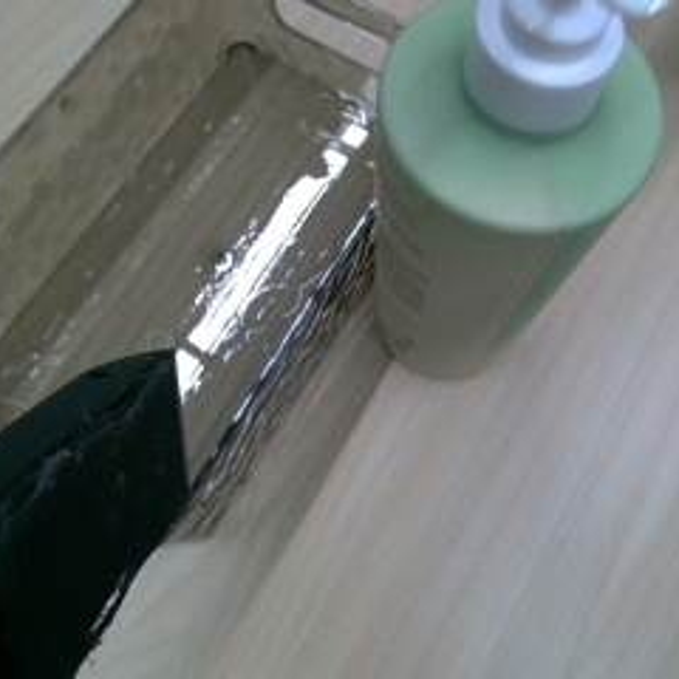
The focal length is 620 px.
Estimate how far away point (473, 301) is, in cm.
20.8
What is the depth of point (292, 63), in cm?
37.0
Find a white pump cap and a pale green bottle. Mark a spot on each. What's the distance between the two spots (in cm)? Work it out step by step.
White pump cap: pixel (544, 52), depth ≈ 13.3 cm
Pale green bottle: pixel (519, 91), depth ≈ 14.0 cm
Difference across the image ≈ 0.7 cm
Depth difference = 14.0 − 13.3 = 0.7 cm
Total distance = √(difference across the image² + depth difference²) = √(0.7² + 0.7²) = 1.0 cm
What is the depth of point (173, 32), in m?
0.32
